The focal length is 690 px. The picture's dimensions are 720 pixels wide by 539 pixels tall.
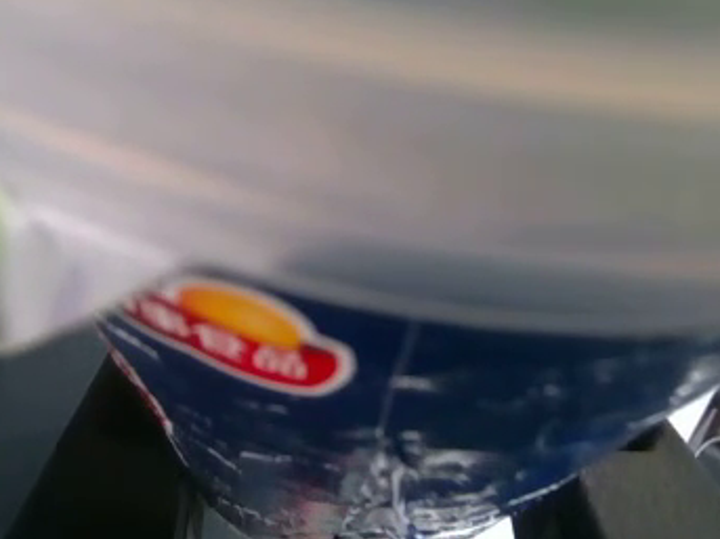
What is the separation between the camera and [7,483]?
8.25 inches

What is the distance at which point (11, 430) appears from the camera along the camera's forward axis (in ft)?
0.72

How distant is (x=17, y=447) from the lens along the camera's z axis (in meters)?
0.22

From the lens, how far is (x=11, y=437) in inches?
8.55

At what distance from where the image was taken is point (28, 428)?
221 mm
